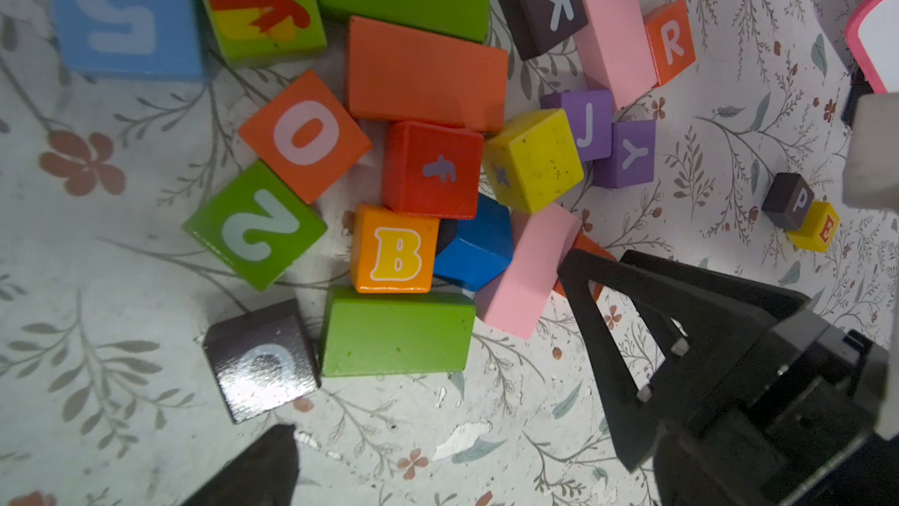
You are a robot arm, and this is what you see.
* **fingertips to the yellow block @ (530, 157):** 9.2 cm
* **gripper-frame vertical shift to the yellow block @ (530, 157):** up: 4.7 cm
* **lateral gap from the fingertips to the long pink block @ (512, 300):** right: 1.2 cm
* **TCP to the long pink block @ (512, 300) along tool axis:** 7.7 cm
